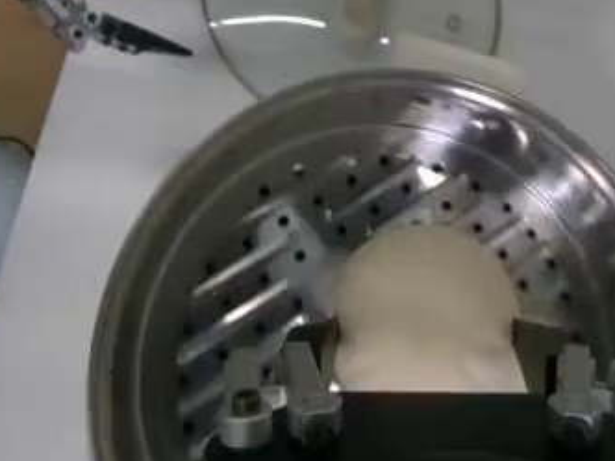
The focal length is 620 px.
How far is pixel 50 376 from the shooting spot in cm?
49.6

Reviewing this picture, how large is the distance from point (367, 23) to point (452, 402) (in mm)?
453

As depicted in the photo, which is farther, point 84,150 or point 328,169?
point 84,150

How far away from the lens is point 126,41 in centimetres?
42.3

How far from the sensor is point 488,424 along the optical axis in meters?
0.148

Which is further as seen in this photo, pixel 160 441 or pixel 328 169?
pixel 328 169

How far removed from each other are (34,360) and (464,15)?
1.545ft

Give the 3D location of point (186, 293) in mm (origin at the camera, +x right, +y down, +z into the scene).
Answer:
(-66, 34, 357)

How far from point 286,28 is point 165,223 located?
30.1 cm

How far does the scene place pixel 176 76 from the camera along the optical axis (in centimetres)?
54.7

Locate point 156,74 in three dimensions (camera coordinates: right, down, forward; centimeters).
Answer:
(-12.8, -13.5, 54.6)

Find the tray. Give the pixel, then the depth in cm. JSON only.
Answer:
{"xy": [243, 284], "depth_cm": 36.6}

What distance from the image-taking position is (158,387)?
1.106ft

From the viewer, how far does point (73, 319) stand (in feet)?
1.657

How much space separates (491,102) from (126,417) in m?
0.243

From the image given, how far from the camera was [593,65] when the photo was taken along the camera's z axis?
1.867 feet

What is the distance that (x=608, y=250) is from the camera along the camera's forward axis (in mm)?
326

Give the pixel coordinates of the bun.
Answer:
[419,302]

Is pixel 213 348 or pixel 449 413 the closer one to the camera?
pixel 449 413
